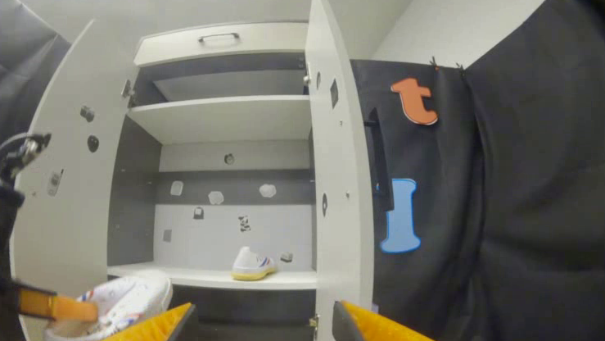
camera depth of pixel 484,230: 93.9 cm
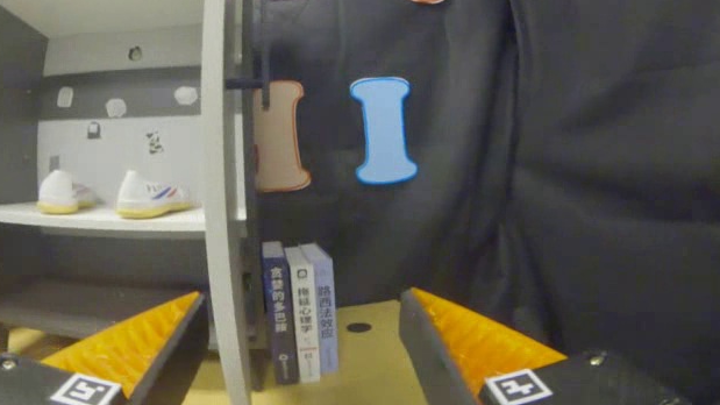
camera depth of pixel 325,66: 93.9 cm
